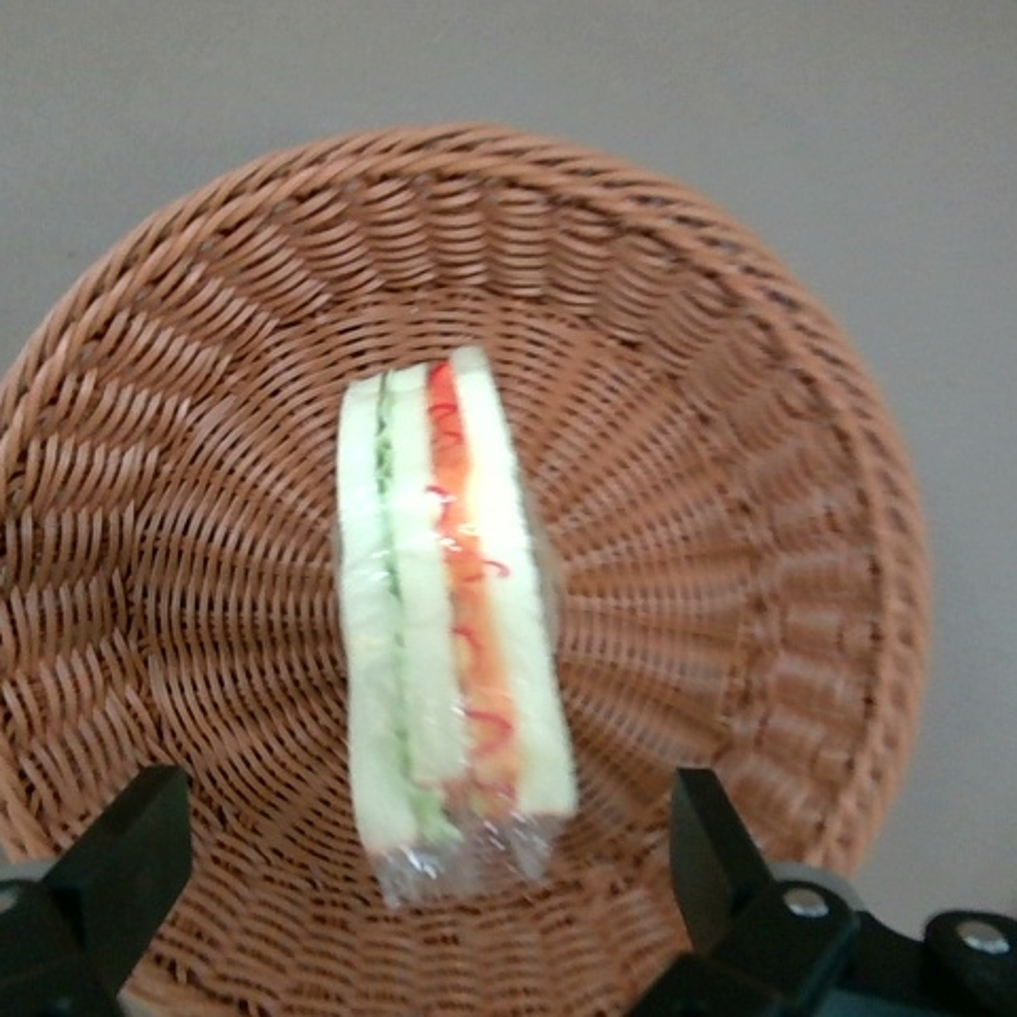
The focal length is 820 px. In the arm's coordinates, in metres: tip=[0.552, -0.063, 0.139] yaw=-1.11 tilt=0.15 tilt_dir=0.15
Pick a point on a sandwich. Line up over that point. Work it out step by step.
Sandwich: at (445, 636)
Going straight down, the gripper lands at: (437, 762)
Error right in the image ≈ 0.002 m
Error up in the image ≈ 0.026 m
Image right, in the arm's axes = (cos(yaw), sin(yaw)) = (cos(-1.11), sin(-1.11)) = (0.445, -0.896)
Image up, in the arm's axes = (-sin(yaw), cos(yaw)) = (0.896, 0.445)
Move = error right * image right + error up * image up = 0.002 * (0.445, -0.896) + 0.026 * (0.896, 0.445) = (0.024, 0.010) m
Target = tip + move = (0.552, -0.063) + (0.024, 0.010) = (0.576, -0.053) m
Distance to move = sqrt(0.024^2 + 0.010^2) = 0.026 m
Lined up already (within 0.02 m)? 0.026 >= 0.02, so no
